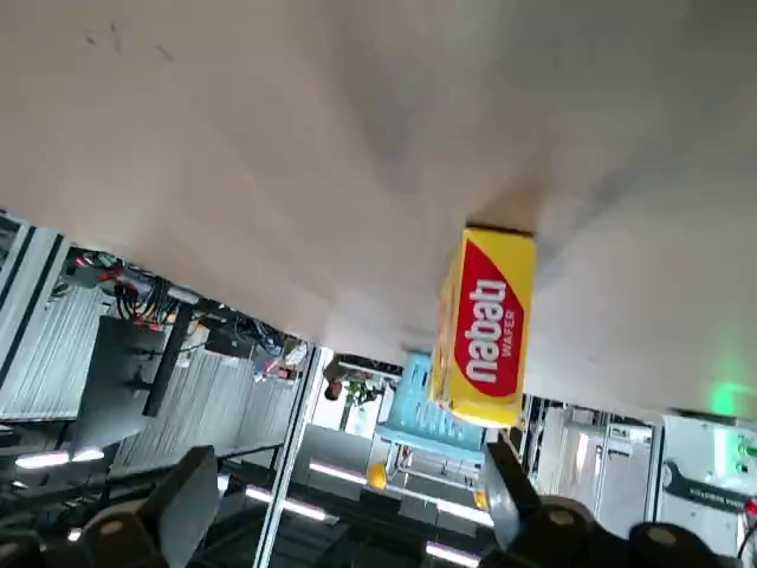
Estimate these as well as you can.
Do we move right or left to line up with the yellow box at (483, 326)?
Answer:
right
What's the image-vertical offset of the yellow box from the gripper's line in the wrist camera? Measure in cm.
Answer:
up: 2.9cm
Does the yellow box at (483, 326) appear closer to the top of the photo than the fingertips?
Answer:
yes
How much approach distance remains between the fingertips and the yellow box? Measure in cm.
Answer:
6.3cm
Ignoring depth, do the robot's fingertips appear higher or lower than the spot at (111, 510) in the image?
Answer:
higher
